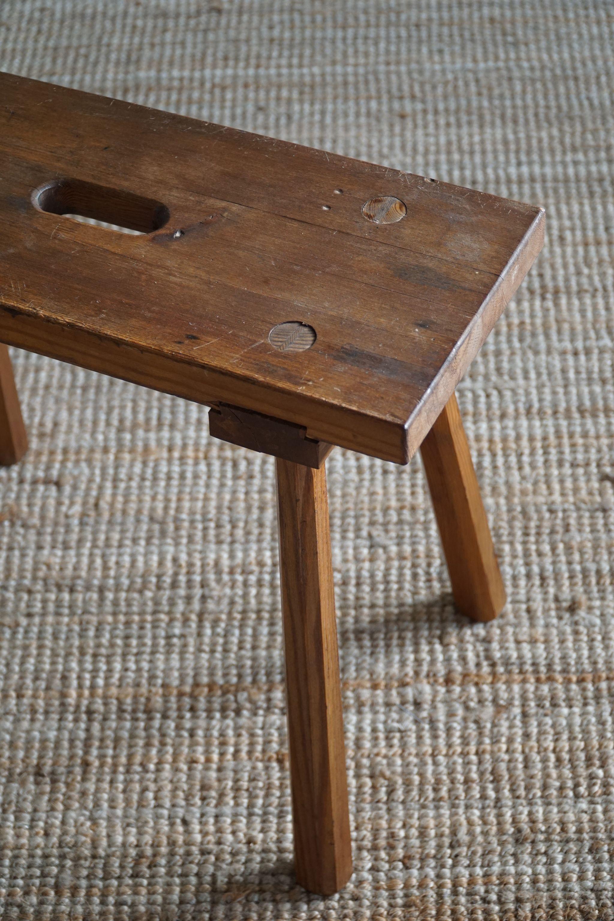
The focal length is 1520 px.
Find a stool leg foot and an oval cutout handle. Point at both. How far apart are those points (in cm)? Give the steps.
Stool leg foot: at (312, 682), depth ≈ 108.1 cm
Oval cutout handle: at (100, 204), depth ≈ 115.5 cm
Gap across the image ≈ 38.8 cm
Depth gap = 115.5 − 108.1 = 7.4 cm
Total distance = √(gap across the image² + depth gap²) = √(38.8² + 7.4²) = 39.5 cm
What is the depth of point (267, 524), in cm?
143.8
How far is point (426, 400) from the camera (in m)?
0.975
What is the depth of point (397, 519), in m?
1.436
